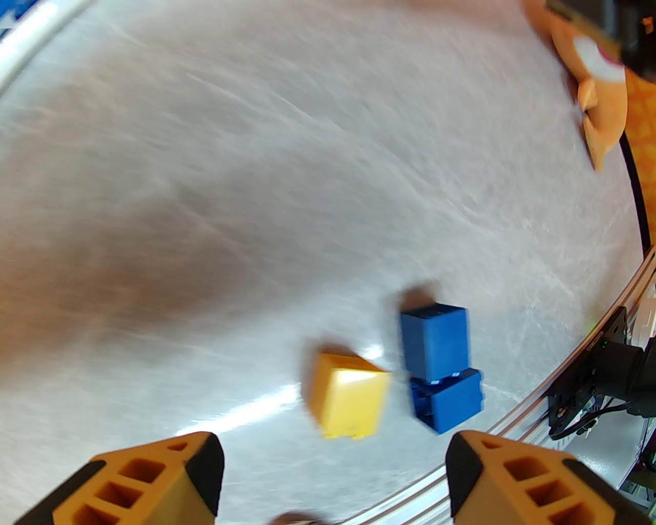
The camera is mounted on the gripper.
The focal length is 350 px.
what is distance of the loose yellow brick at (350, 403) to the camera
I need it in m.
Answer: 0.172 m
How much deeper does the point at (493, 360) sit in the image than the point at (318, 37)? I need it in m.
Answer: 0.052 m
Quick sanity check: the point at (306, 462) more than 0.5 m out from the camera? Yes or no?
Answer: no
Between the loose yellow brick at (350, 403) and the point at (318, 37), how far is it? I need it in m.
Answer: 0.230 m
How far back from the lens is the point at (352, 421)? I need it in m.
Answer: 0.173 m
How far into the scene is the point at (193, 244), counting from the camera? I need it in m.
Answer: 0.175 m
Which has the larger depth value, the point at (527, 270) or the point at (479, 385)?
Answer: the point at (527, 270)
